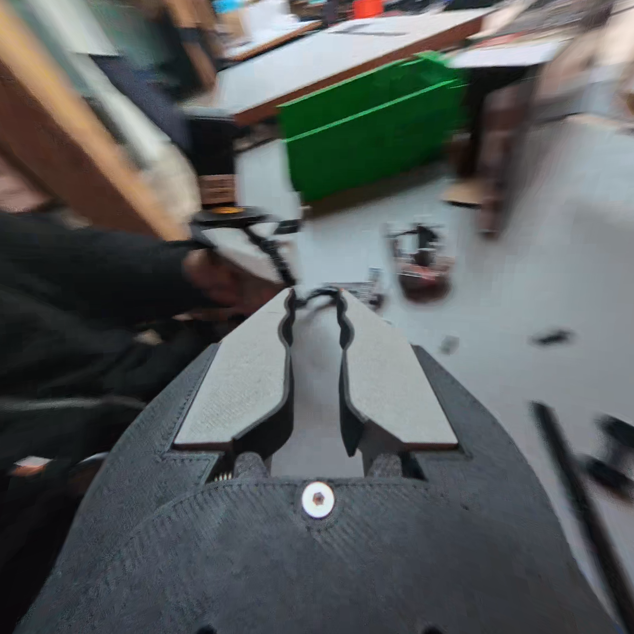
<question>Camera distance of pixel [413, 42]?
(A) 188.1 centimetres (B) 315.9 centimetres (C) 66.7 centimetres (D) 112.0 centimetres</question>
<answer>(C)</answer>
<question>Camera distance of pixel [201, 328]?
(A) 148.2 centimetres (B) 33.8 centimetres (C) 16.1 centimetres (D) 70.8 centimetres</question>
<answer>(B)</answer>
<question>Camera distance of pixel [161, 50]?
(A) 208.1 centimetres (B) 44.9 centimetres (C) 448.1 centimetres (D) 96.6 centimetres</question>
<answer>(C)</answer>
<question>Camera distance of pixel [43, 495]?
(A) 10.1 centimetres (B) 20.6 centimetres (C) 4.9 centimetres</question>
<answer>(B)</answer>
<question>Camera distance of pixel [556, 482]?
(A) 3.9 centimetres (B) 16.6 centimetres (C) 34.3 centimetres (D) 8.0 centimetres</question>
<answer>(B)</answer>
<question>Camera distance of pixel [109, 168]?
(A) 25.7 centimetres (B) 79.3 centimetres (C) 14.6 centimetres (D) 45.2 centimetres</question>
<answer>(B)</answer>
